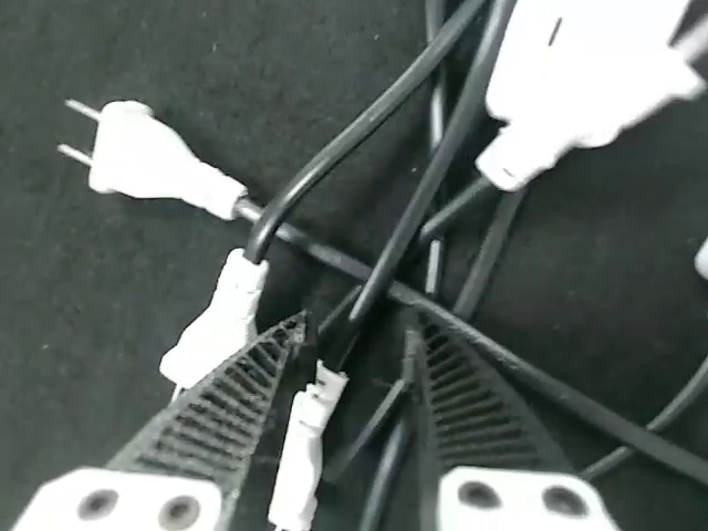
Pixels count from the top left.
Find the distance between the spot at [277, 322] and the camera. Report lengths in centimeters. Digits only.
13.2
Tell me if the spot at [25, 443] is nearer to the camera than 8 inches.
yep
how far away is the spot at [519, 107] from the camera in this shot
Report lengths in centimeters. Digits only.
10.8
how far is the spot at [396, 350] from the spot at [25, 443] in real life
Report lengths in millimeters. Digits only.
109
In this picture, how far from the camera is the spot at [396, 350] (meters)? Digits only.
0.127
